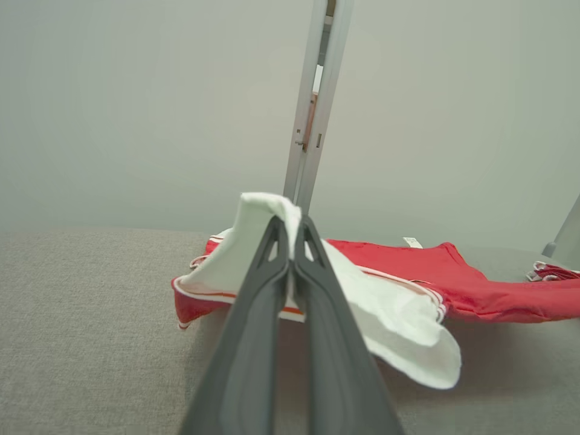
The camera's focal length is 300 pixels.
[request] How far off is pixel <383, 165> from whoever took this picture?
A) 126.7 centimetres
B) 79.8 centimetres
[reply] B)
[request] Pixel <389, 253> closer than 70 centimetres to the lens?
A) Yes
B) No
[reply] A)
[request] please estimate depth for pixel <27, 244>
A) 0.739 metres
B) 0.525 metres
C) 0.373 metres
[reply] C)
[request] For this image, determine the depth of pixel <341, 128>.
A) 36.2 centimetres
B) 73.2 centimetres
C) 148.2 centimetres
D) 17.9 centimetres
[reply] B)
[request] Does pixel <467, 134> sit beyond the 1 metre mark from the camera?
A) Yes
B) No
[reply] B)
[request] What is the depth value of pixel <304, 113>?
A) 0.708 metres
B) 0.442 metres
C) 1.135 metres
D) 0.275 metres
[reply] A)
